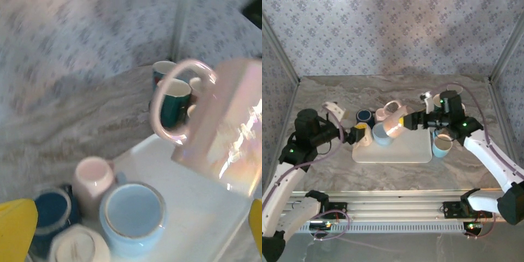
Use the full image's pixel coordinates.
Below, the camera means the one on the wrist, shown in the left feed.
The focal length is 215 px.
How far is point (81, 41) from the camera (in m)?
0.61
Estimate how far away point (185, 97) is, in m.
0.52
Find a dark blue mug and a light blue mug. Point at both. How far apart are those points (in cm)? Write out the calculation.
Dark blue mug: pixel (53, 207), depth ≈ 31.3 cm
Light blue mug: pixel (135, 215), depth ≈ 31.4 cm
Gap in the image plane ≈ 12.1 cm
Depth gap = 31.4 − 31.3 = 0.1 cm
Straight-line distance = √(gap in the image plane² + depth gap²) = √(12.1² + 0.1²) = 12.1 cm
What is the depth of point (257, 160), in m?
0.19
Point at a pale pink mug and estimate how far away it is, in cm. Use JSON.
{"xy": [92, 178], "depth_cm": 33.4}
